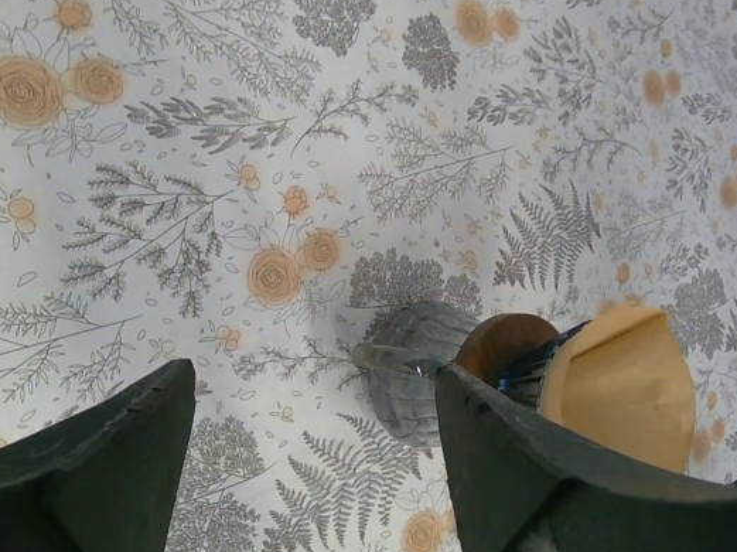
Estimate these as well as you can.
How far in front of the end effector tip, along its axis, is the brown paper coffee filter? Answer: About 8.0 cm.
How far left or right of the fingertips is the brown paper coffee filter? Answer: My estimate is 16.7 cm right.
